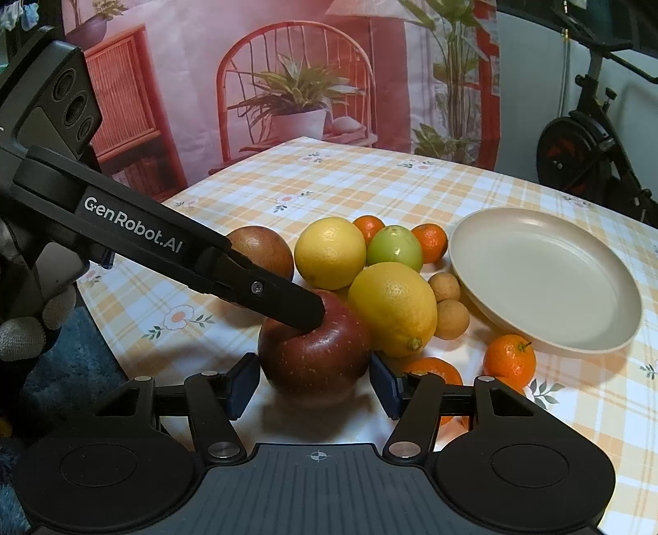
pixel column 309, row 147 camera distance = 59.4 cm
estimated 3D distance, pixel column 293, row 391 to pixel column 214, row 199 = 38.6 cm
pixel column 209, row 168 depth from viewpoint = 69.9 cm
